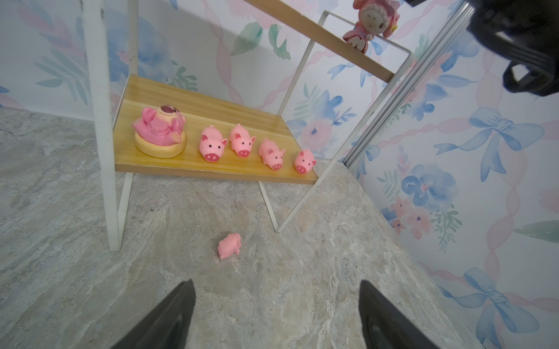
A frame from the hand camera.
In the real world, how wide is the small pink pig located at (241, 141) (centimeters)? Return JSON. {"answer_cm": 3.9}
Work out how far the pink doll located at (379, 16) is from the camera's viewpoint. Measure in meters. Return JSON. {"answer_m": 0.232}
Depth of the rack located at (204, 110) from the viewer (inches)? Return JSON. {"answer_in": 13.1}
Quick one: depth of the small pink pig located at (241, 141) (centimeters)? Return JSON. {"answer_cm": 27.8}
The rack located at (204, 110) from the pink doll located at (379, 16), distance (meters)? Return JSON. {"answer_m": 0.274}
